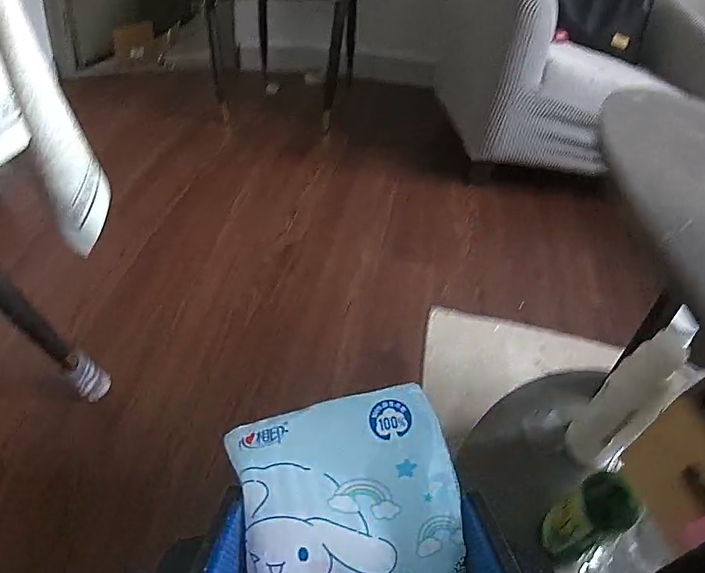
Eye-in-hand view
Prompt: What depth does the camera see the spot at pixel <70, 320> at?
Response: 77.4 cm

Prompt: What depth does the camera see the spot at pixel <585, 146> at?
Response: 98.7 cm

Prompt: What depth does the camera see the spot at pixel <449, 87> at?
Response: 113.6 cm

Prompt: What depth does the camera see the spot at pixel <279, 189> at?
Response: 107.7 cm

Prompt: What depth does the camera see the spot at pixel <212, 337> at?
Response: 76.3 cm

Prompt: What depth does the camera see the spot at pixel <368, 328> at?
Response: 79.3 cm

